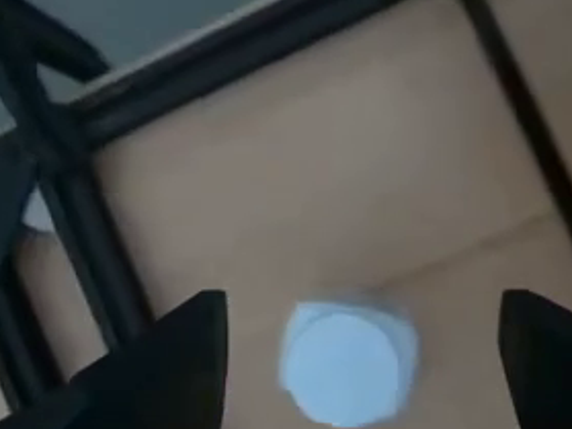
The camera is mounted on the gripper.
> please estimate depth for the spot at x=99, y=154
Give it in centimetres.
Roughly 30.6 cm
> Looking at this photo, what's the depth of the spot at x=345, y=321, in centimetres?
Roughly 21.8 cm
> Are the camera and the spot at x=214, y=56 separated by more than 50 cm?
No
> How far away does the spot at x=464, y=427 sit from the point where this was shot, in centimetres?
Roughly 28.4 cm
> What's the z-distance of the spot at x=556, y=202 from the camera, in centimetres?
Roughly 28.0 cm
